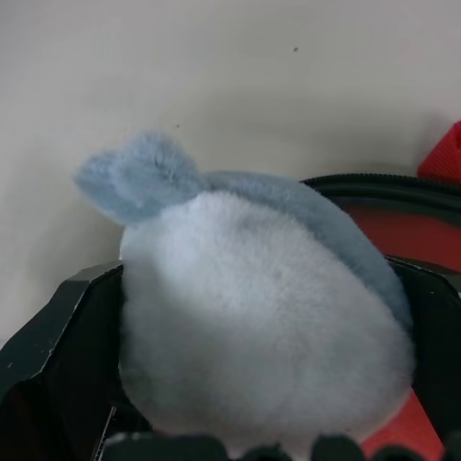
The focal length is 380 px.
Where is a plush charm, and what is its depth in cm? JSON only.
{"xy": [266, 316], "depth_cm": 7.6}
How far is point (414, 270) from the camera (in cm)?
8.2
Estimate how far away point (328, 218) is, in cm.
8.5
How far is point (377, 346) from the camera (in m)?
0.077
